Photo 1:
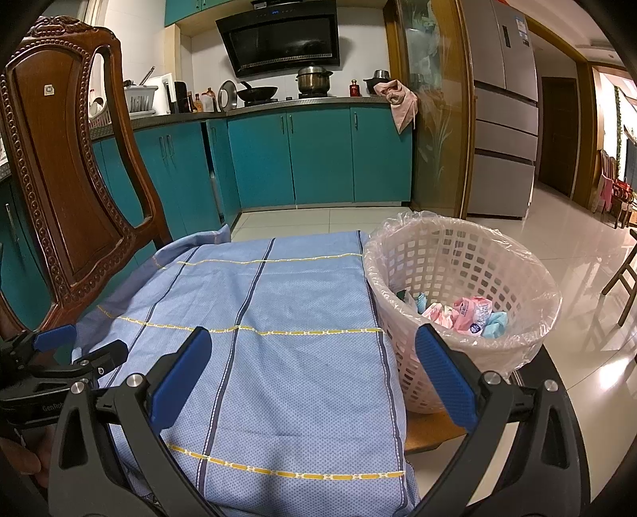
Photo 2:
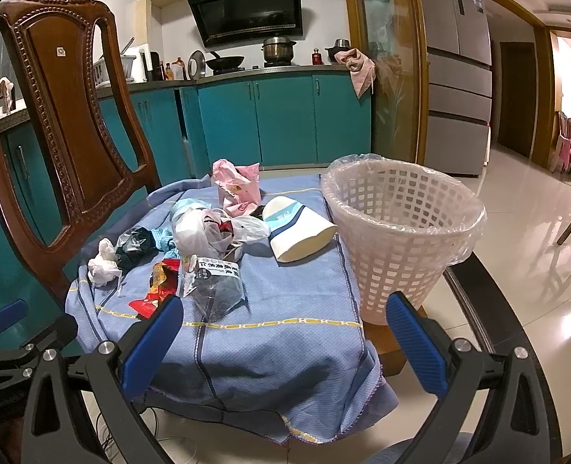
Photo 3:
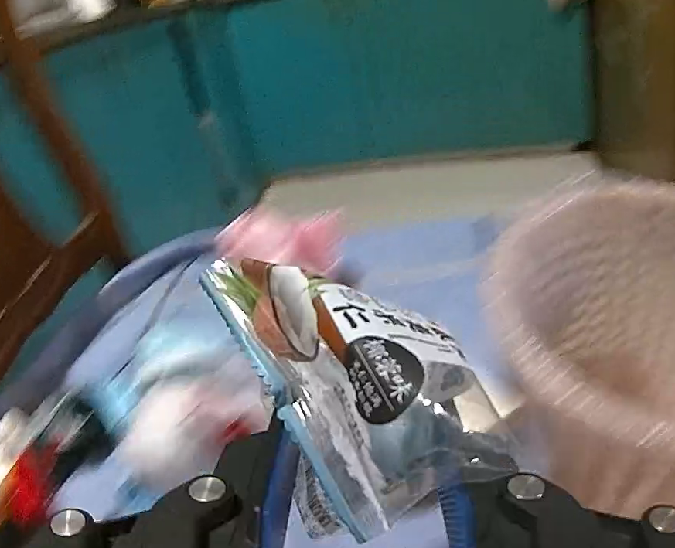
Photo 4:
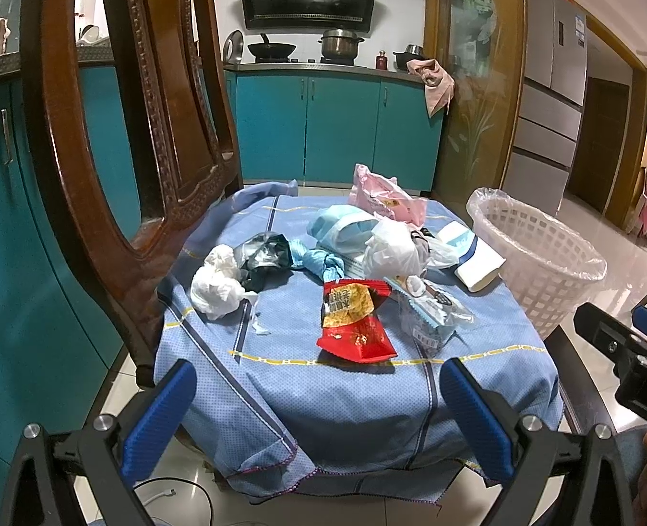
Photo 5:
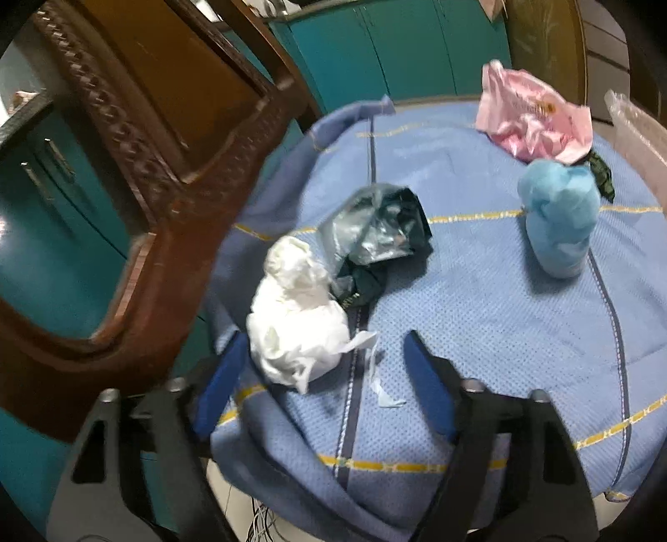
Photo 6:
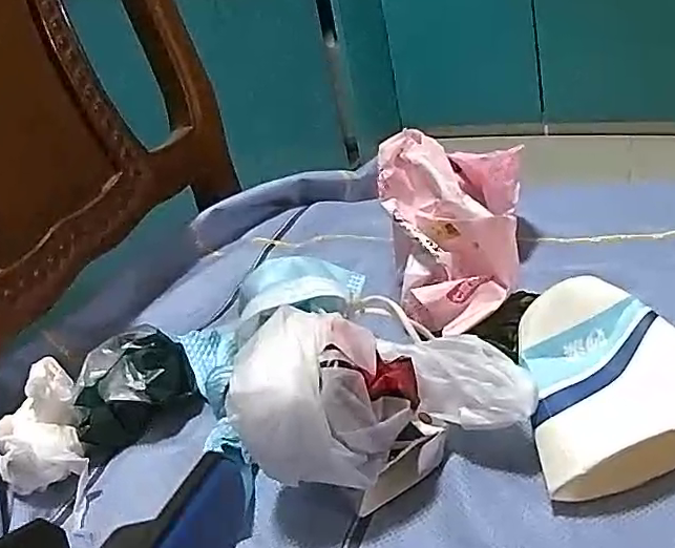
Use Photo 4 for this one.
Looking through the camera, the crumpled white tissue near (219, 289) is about 0.25 metres away.
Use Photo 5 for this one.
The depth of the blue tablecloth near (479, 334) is 0.11 metres.
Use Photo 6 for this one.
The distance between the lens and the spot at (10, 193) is 0.38 metres.
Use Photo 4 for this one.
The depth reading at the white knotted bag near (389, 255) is 0.27 metres.
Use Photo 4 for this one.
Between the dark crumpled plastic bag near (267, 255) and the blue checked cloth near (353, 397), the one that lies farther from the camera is the dark crumpled plastic bag.
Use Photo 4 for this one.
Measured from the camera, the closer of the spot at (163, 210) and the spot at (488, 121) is the spot at (163, 210).
